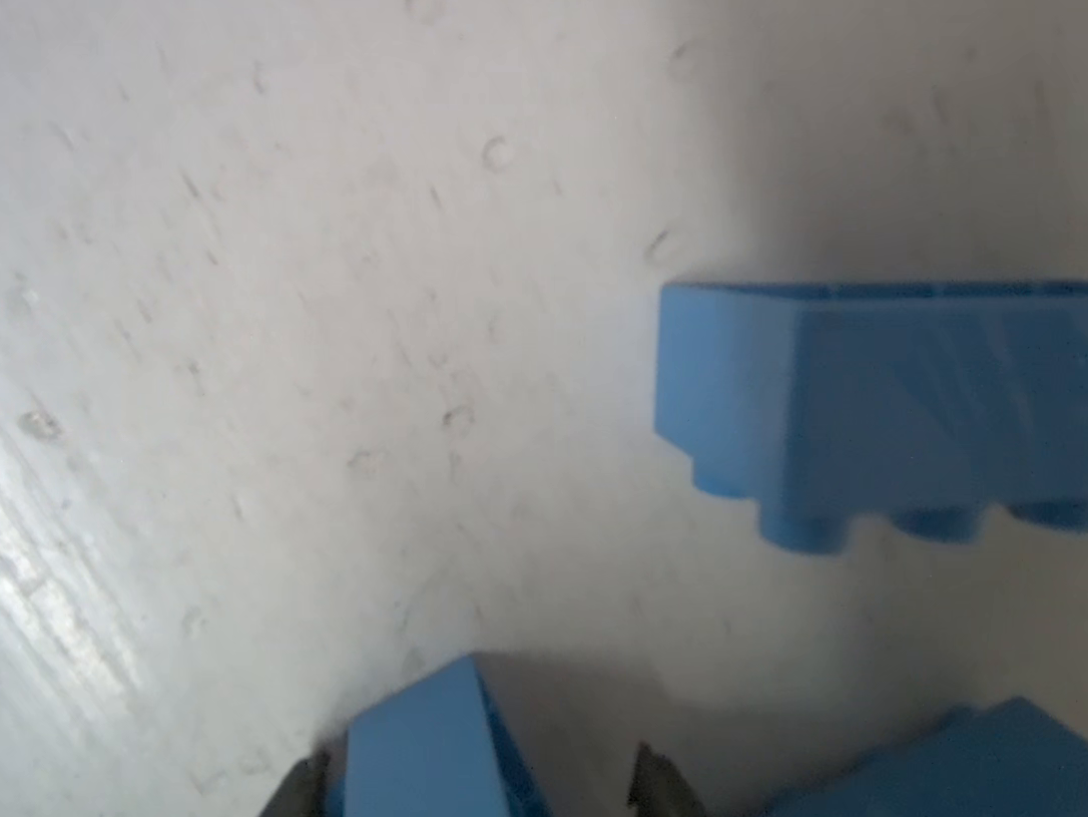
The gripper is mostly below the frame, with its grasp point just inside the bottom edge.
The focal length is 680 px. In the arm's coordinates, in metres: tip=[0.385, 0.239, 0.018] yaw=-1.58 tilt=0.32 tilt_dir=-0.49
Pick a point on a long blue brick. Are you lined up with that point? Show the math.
Long blue brick: at (987, 398)
Where the gripper would land: (479, 790)
Error right in the image ≈ 0.045 m
Error up in the image ≈ 0.055 m
Image right, in the arm's axes = (cos(yaw), sin(yaw)) = (cos(-1.58), sin(-1.58)) = (-0.009, -1.000)
Image up, in the arm's axes = (-sin(yaw), cos(yaw)) = (1.000, -0.009)
Move = error right × image right + error up × image up = 0.045 × (-0.009, -1.000) + 0.055 × (1.000, -0.009) = (0.055, -0.045) m
New position = tip + move = (0.385, 0.239) + (0.055, -0.045) = (0.440, 0.194) m
Distance to move = √(0.055² + (-0.045)²) = 0.071 m
Lined up (within 0.02 m)? 0.071 ≥ 0.02, so no
